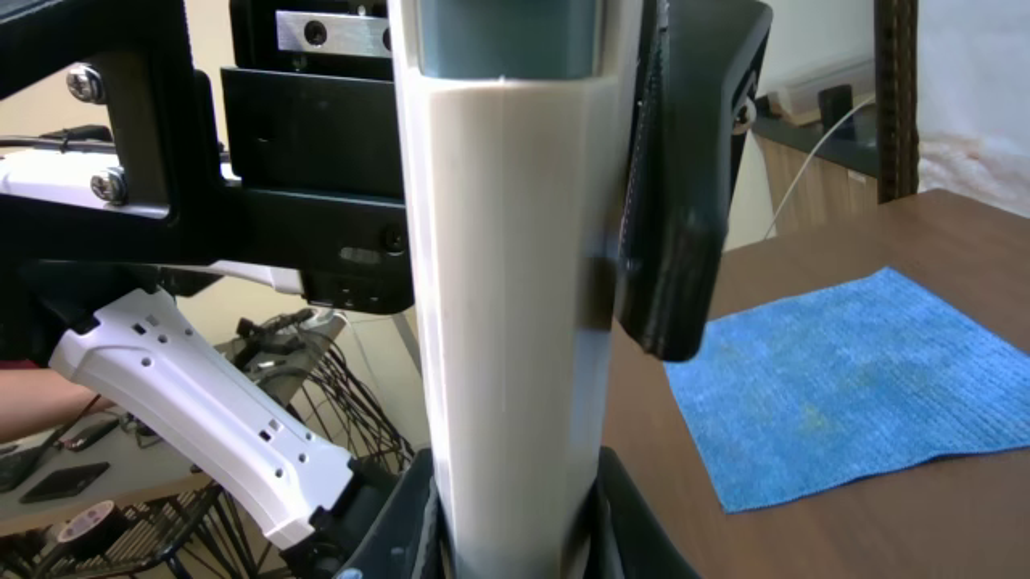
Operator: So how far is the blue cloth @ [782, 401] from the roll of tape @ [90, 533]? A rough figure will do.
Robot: 1215mm.
